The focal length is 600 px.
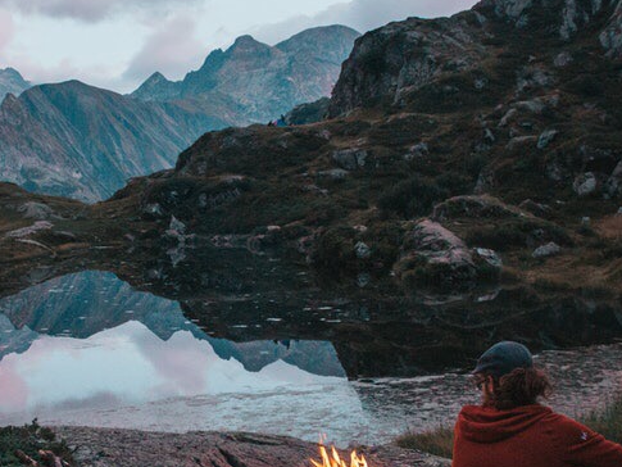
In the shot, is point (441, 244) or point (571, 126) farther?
point (571, 126)

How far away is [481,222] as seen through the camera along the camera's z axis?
53.5 metres

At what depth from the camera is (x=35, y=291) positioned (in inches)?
1826

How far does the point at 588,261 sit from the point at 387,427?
29.6 metres

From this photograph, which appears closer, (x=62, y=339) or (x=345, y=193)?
(x=62, y=339)

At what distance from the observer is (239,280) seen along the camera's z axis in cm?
4878

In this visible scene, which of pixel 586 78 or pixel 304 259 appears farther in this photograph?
pixel 586 78

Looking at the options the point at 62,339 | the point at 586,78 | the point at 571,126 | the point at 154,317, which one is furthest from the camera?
the point at 586,78

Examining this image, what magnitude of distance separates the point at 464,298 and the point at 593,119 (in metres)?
46.2

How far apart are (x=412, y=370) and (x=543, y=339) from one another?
674 centimetres

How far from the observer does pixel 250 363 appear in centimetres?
2479

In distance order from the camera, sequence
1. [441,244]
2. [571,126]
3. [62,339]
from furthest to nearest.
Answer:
[571,126], [441,244], [62,339]

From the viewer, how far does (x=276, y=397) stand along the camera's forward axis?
20.1 meters

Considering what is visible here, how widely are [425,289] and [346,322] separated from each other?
983 cm

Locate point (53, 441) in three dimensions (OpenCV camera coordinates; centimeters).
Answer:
(-454, 368, 987)

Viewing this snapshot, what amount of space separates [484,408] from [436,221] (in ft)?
166

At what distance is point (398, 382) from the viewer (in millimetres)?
21255

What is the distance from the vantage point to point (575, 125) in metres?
72.4

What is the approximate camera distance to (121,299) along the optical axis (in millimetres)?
42857

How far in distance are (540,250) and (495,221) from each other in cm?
781

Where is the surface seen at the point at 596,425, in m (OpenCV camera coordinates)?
(6.63, 4.59, 15.18)

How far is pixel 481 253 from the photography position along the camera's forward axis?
4438cm

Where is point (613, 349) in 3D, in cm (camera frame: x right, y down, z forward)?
(1106, 443, 2424)
